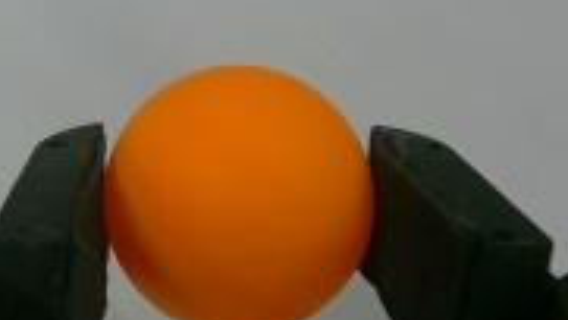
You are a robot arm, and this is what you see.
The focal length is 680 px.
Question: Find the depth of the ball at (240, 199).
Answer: I'd estimate 0.082 m.

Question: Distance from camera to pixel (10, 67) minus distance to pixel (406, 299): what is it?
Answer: Around 0.110 m deeper.

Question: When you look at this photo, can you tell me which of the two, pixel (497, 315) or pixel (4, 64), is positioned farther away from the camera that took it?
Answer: Pixel (4, 64) lies farther out.

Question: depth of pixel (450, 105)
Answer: Close to 0.224 m.

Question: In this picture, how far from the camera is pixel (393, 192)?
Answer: Depth: 0.091 m.

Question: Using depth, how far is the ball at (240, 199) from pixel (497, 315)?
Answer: Roughly 0.030 m in a straight line.

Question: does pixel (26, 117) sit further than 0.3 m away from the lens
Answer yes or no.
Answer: no

